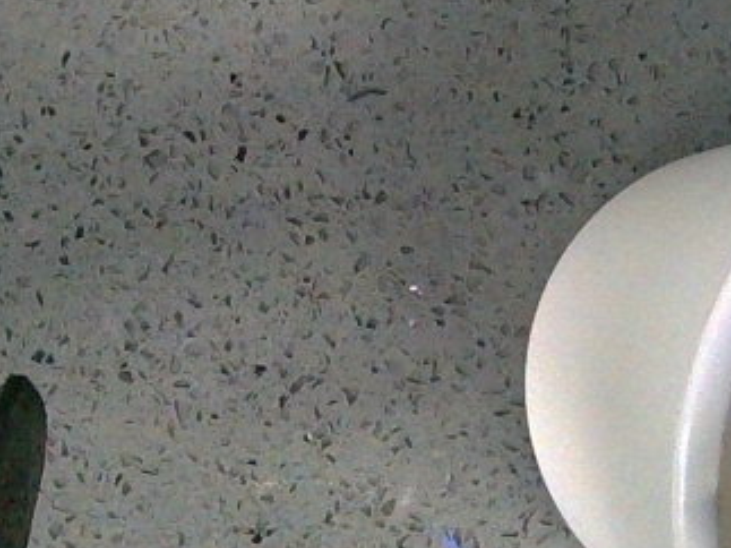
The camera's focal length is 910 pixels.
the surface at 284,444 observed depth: 16.5 cm
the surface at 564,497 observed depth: 14.2 cm
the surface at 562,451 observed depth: 13.4 cm
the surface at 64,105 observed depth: 16.1 cm
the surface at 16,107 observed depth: 16.1 cm
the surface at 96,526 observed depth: 16.3 cm
